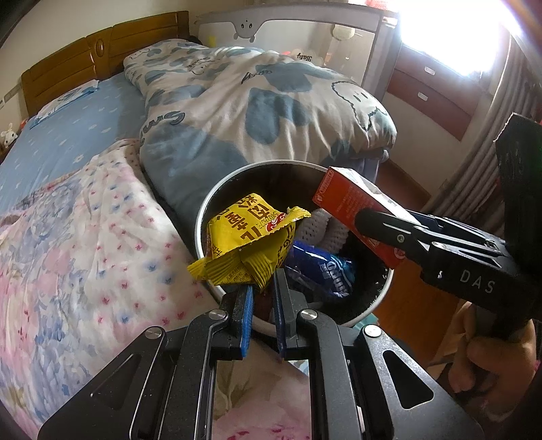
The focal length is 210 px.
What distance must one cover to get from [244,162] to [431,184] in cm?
147.7

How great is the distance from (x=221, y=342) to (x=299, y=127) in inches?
12.51

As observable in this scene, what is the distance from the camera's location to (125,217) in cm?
20.8

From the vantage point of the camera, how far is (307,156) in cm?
31.9

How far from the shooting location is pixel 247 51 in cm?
62.4

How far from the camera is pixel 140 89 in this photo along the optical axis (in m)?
0.71

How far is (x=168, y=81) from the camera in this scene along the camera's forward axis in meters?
0.54

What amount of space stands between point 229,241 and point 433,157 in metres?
1.52

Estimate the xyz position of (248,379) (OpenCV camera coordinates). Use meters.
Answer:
(-0.009, 0.117, 0.123)

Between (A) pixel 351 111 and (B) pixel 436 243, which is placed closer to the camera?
(B) pixel 436 243

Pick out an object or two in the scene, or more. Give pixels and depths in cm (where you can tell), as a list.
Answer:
- crumpled yellow snack wrapper (250, 242): 10.1 cm
- round bin (206, 217)
- blue wrapper (325, 269): 19.7 cm
- floral quilt (78, 237)
- carton (344, 197): 14.6 cm

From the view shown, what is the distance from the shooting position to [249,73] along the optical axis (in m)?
0.46

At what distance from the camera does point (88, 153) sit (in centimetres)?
43.6

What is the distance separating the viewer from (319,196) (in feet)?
0.52

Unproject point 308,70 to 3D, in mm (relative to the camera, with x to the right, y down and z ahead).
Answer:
(122, -386, 421)

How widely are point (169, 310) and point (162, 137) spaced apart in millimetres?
258

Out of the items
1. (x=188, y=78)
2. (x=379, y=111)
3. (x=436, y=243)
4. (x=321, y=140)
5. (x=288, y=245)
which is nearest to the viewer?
(x=436, y=243)

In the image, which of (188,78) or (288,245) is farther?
(188,78)
